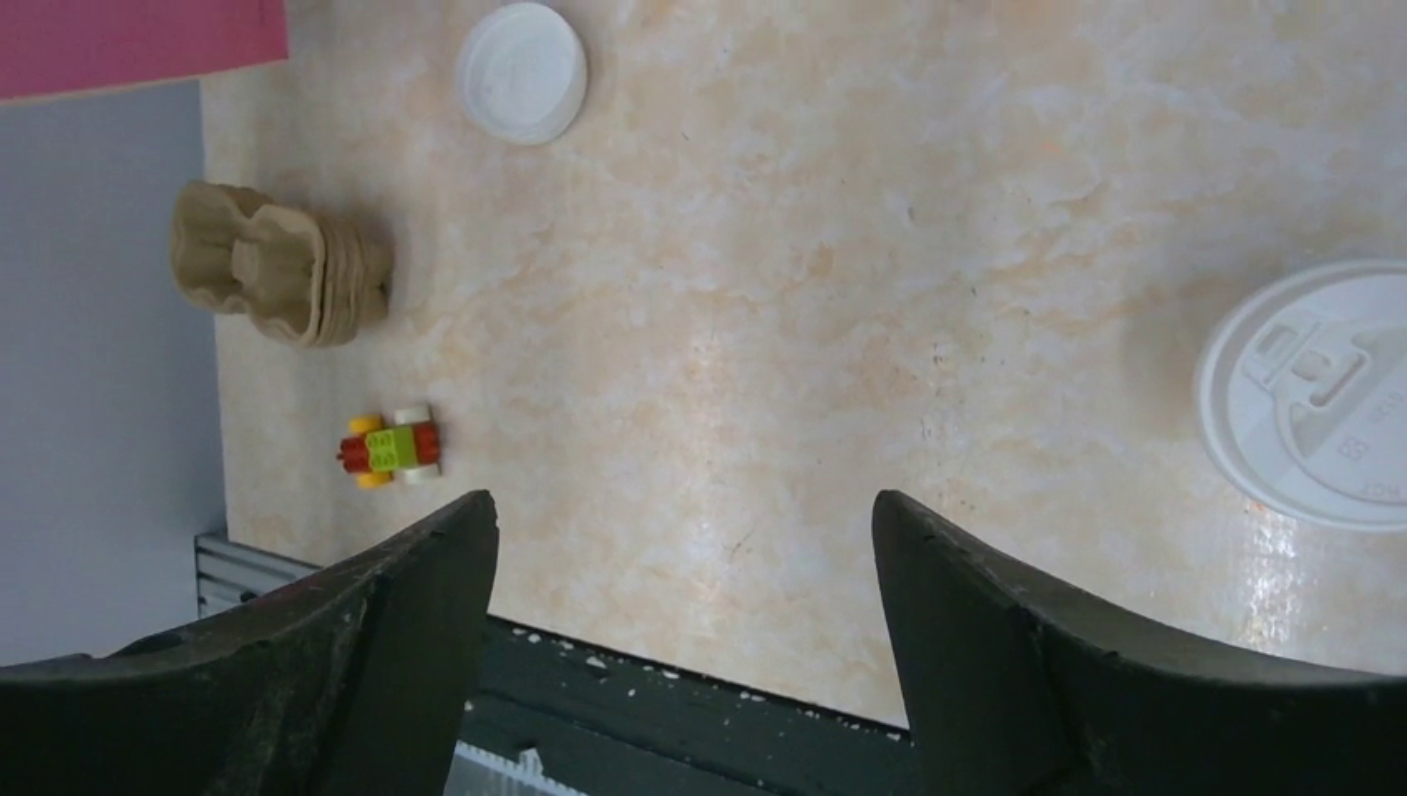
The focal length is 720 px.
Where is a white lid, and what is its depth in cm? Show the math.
Location: (1301, 368)
Edge pixels: (1301, 272), (1301, 518)
Apparent size = 518 − 272 = 246 px
True size ≈ 8.1 cm
Depth = focal length × true size ÷ apparent size = 720 × 8.1 ÷ 246 = 23.7 cm
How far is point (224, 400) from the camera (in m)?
0.758
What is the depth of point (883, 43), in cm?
39.9
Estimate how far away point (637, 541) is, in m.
0.512
